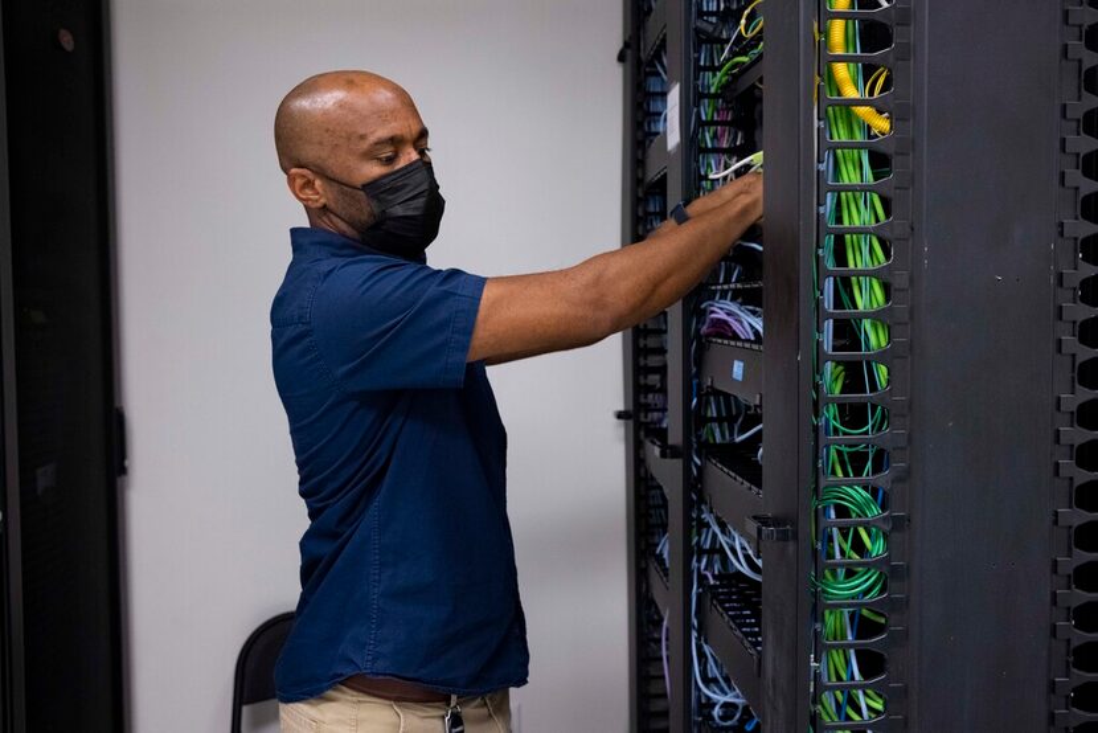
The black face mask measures 0.17 m across.
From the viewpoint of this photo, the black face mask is 1.87 m away.
